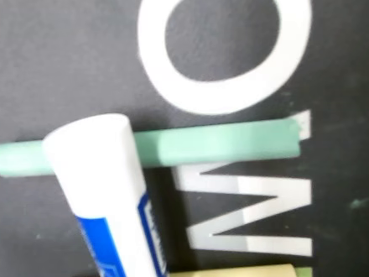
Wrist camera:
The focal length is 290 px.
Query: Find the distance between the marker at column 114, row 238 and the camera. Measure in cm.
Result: About 6.1 cm.
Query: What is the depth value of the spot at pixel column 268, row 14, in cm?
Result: About 7.1 cm.
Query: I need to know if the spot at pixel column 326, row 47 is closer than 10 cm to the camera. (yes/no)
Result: Yes.
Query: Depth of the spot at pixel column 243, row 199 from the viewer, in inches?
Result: About 3.5 in.
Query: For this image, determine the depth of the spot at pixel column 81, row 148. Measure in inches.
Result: About 2.2 in.
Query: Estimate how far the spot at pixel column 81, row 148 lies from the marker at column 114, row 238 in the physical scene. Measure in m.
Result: About 0.021 m.
